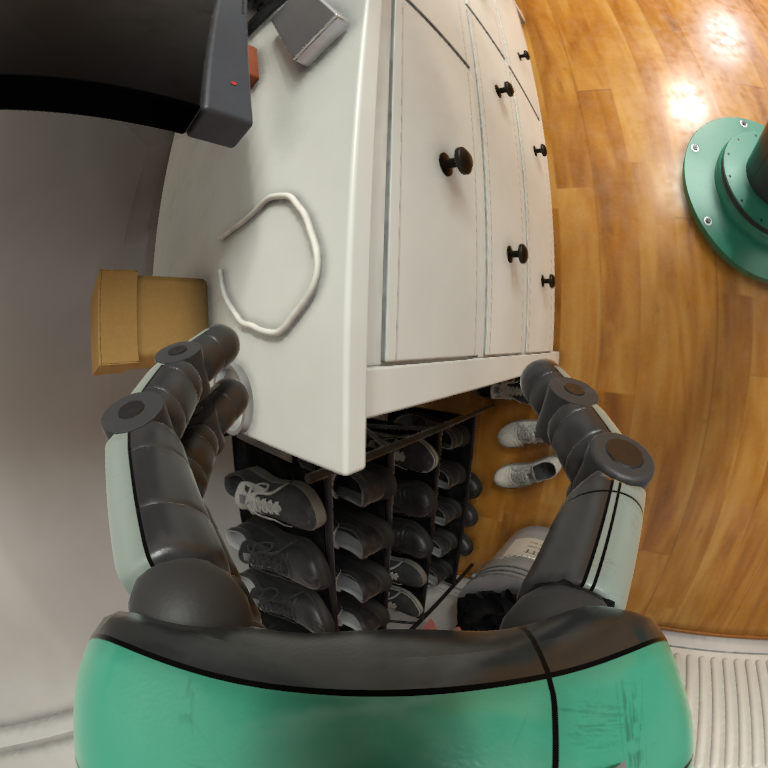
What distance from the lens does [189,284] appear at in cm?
32.5

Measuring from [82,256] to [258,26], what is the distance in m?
0.521

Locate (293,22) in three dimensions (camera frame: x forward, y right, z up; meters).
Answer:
(0.207, -0.091, 0.365)

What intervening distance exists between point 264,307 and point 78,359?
1.786ft

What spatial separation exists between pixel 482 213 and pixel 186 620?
0.508 meters

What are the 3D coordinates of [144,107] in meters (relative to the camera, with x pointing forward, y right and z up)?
(0.141, -0.161, 0.185)

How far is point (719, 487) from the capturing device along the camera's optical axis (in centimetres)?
67.3

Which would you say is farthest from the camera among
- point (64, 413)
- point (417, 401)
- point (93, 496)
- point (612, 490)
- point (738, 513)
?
point (738, 513)

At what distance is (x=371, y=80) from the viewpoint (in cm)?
20.1

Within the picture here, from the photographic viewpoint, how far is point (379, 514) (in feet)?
2.358

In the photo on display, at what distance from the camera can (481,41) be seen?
16.51 inches

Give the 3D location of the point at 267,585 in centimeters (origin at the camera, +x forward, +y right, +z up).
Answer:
(63.0, -24.8, -43.0)

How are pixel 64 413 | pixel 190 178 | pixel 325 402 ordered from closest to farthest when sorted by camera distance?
pixel 325 402
pixel 190 178
pixel 64 413

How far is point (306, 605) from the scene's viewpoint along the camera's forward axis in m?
0.579

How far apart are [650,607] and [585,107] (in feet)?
5.731

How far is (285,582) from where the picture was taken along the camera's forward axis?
0.637 m

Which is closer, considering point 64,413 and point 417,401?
point 417,401

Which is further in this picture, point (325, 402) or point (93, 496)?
point (93, 496)

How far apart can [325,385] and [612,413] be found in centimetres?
99.2

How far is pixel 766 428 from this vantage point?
56.8 centimetres

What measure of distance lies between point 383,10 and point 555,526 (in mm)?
467

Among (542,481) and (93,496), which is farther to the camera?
(542,481)

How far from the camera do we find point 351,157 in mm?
204
